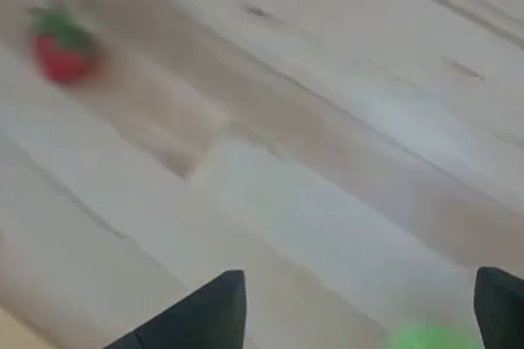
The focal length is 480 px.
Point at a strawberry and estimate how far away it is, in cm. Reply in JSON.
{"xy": [64, 43], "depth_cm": 26.5}
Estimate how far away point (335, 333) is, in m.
0.228
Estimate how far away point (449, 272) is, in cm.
22.5
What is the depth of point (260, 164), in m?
0.254
